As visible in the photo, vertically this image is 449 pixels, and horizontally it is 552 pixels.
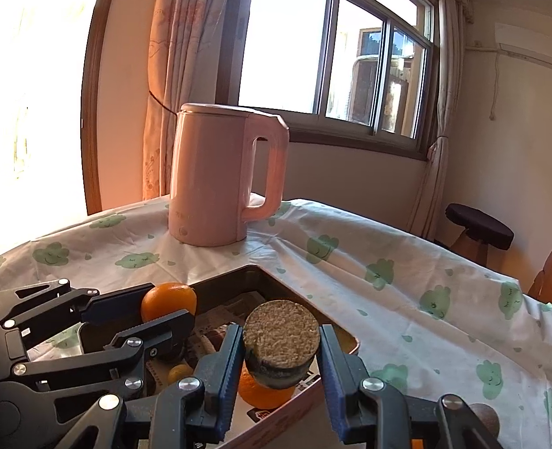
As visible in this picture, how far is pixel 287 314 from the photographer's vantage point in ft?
0.361

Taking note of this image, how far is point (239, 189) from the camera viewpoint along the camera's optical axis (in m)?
0.407

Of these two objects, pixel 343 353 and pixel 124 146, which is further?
pixel 124 146

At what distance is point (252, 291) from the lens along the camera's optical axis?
301 millimetres

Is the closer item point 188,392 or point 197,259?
point 188,392

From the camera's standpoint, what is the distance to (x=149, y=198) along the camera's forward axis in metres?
0.943

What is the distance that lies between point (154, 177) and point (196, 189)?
2.098ft

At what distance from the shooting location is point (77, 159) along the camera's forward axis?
82.5cm

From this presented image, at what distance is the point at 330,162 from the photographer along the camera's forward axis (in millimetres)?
1492

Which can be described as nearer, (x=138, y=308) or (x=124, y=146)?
(x=138, y=308)

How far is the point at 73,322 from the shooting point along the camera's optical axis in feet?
0.406

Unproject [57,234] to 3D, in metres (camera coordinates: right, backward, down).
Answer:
(-0.349, -0.330, 0.002)

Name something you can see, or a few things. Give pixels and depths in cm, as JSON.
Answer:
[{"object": "halved purple fruit", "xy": [281, 342], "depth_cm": 10.0}, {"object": "tabletop", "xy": [429, 307], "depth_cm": 31.2}]

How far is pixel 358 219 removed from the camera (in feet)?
1.394

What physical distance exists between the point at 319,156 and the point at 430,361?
4.316 ft

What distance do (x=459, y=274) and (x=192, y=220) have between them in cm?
40.3

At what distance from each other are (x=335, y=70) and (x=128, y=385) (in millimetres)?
1679

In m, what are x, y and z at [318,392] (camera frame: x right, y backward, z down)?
(0.031, -0.168, 0.121)
